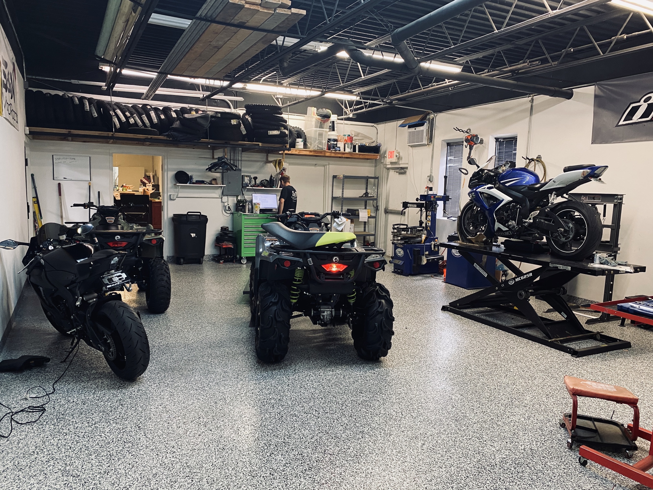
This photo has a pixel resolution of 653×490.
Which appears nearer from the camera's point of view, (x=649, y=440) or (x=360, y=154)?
(x=649, y=440)

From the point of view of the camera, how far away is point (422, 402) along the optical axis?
10.1 feet

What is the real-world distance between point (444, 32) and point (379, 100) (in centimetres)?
333

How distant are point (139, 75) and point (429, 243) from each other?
5.80 meters

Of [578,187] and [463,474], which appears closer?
[463,474]

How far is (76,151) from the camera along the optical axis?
8.08m

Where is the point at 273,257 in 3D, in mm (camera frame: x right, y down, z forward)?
(-399, 97, 3523)

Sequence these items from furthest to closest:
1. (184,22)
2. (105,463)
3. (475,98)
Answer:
1. (475,98)
2. (184,22)
3. (105,463)

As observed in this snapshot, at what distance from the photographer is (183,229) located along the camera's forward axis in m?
8.34

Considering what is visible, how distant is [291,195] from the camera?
873cm

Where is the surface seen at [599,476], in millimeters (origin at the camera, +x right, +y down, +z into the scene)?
(1359, 1154, 2326)

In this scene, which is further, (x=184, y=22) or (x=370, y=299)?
(x=184, y=22)

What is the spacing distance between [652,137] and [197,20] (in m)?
5.20

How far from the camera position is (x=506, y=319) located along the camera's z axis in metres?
5.36

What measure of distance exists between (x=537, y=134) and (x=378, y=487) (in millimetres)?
6147

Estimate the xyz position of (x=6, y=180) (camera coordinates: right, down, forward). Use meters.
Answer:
(-2.93, -0.59, 4.27)

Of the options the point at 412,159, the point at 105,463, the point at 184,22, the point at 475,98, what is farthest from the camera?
the point at 412,159

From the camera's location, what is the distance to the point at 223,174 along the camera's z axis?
30.0 feet

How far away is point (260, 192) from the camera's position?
31.0ft

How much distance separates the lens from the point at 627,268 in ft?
13.8

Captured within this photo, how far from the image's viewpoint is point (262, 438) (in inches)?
101

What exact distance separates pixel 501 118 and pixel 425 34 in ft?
7.87

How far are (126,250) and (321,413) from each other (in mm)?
2944
